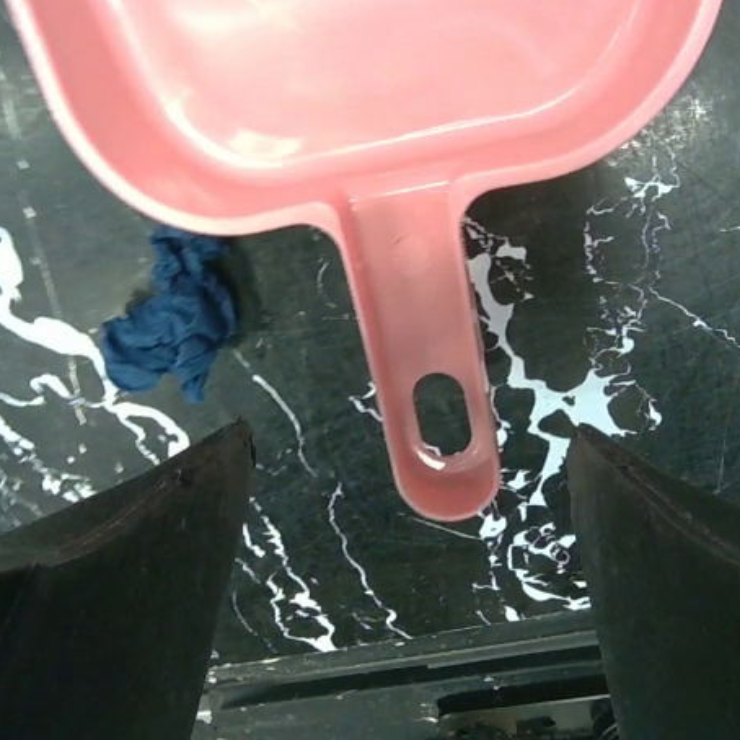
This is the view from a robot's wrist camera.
Please say which is closer to the gripper's fingertips: the dustpan handle or the pink dustpan. The dustpan handle.
To align with the stationary gripper, must the dark blue scrap move right? True or false? True.
Ignoring left and right, is the dark blue scrap up or down from the pink dustpan in the picture? Down.
